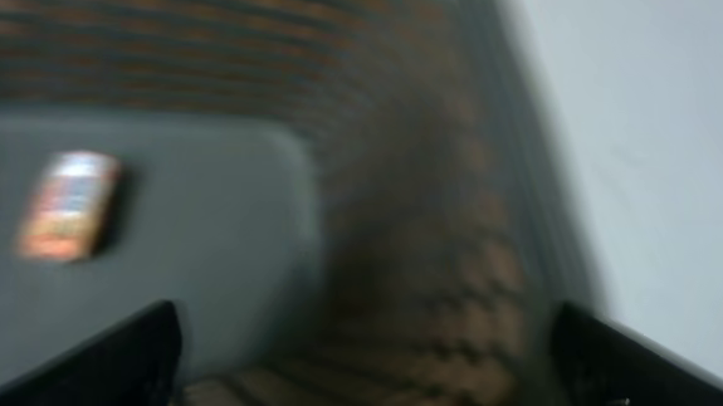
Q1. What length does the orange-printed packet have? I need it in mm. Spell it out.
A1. Eighty-eight millimetres.

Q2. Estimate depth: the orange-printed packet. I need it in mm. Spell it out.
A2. Three hundred nineteen millimetres.

